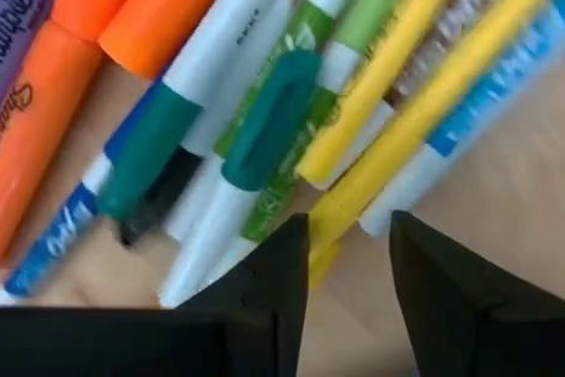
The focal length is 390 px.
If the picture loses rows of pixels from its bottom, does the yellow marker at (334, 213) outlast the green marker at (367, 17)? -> no
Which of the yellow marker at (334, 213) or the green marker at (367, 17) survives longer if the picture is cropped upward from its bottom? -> the green marker
